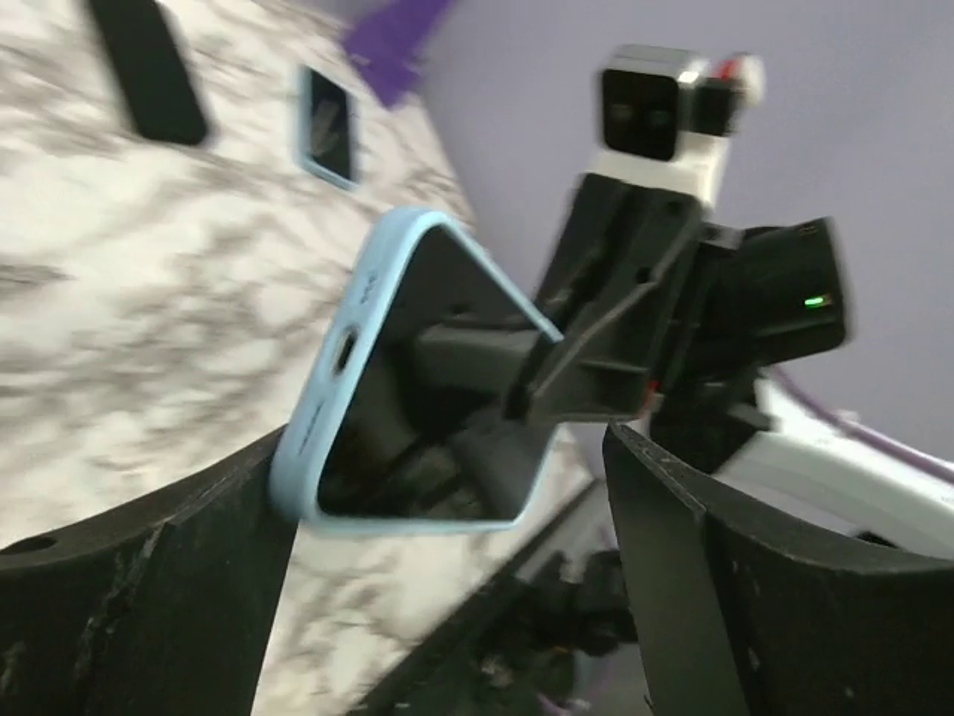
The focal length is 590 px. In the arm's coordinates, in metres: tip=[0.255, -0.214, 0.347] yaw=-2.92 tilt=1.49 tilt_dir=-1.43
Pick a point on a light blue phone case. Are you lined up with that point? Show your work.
Light blue phone case: pixel (309, 436)
Going straight down, the gripper lands at: (443, 444)
Gap right in the image: about -0.043 m
Gap up in the image: about -0.016 m
Image right, in the arm's axes = (cos(yaw), sin(yaw)) = (cos(-2.92), sin(-2.92)) = (-0.976, -0.220)
Image up, in the arm's axes = (-sin(yaw), cos(yaw)) = (0.220, -0.976)
Move = gap right * image right + gap up * image up = -0.043 * (-0.976, -0.220) + (-0.016) * (0.220, -0.976) = (0.038, 0.025) m
Goal = tip + move = (0.255, -0.214) + (0.038, 0.025) = (0.293, -0.189) m
Distance to move = sqrt(0.038^2 + 0.025^2) = 0.045 m
Lined up (within 0.02 m)? 0.045 >= 0.02, so no
